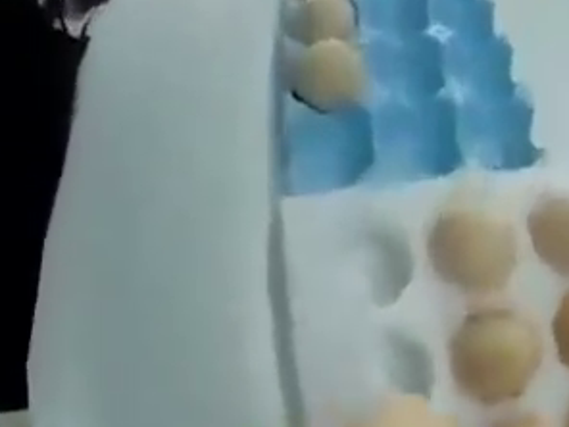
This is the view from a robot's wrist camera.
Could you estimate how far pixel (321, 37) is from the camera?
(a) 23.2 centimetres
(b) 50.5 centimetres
a
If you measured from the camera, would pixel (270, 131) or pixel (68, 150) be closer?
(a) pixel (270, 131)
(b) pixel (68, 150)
a
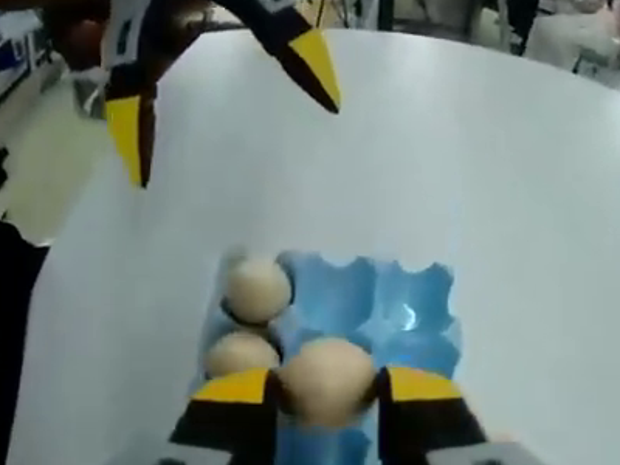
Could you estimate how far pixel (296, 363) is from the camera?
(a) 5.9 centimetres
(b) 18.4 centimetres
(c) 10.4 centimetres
c
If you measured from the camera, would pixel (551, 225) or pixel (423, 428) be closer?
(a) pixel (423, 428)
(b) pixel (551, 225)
a
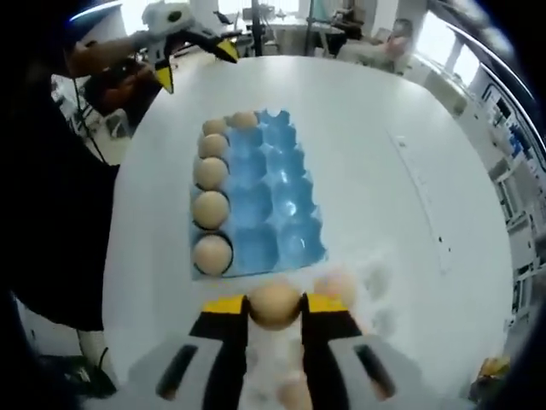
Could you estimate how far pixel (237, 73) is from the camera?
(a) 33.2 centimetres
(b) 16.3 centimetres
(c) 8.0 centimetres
a
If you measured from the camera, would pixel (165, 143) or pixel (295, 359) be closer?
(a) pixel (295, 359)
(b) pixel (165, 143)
a
